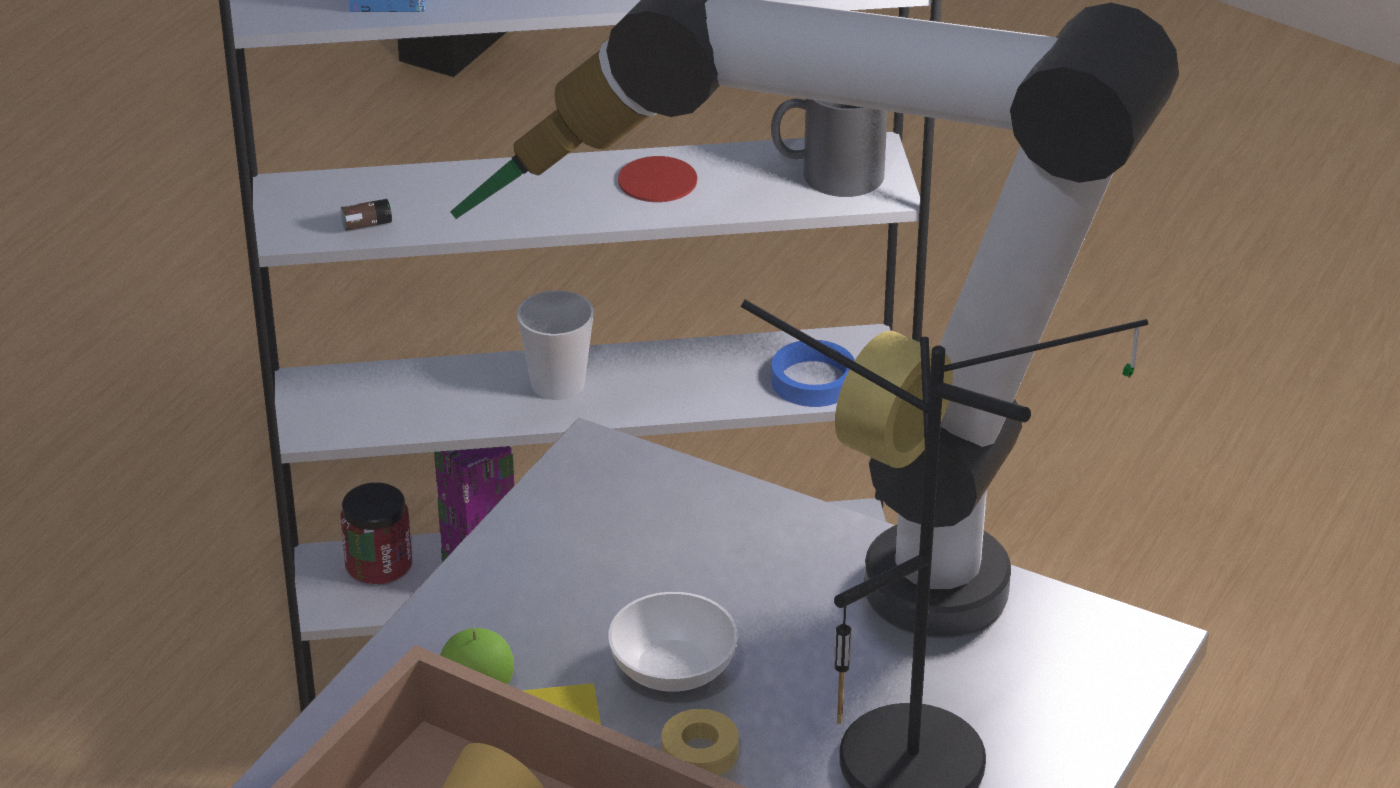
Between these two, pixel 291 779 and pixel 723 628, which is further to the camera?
pixel 723 628

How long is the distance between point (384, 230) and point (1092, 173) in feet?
3.390

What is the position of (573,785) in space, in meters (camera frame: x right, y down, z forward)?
(-0.107, 0.331, 2.428)

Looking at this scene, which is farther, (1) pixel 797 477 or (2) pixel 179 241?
(2) pixel 179 241

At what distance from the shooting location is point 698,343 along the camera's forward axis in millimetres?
3331

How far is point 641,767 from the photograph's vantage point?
7.759 ft

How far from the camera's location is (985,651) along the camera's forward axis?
2.568m

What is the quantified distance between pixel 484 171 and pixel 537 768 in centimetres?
89.8

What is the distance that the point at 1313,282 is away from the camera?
4370 mm

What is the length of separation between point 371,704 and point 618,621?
255 millimetres

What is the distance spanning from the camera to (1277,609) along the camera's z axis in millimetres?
3778

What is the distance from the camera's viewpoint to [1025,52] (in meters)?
2.258

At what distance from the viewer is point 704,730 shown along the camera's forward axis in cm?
247.4

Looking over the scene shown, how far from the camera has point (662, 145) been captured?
4675 millimetres

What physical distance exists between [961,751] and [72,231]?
2423 mm

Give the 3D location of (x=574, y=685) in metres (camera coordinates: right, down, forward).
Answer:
(-0.110, 0.256, 2.520)

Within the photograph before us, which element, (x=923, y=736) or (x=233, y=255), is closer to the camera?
(x=923, y=736)
